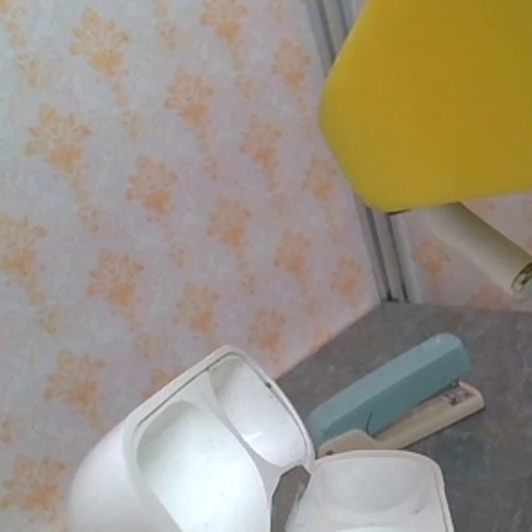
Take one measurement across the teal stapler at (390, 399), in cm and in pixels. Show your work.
Actual span: about 6.5 cm
Edge pixels: (376, 371), (412, 442)
Span in the image = sqrt((412 - 376)^2 + (442 - 371)^2) = 80 px
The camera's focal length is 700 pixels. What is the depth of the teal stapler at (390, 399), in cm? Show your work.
Depth = focal length * actual span / span in the image = 700 * 6.5 / 80 = 56.9 cm
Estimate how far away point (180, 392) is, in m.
0.08
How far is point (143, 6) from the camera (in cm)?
61.8
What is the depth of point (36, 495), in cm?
59.1
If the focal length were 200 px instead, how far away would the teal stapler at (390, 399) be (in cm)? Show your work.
Depth = focal length * actual span / span in the image = 200 * 6.5 / 80 = 16.2 cm
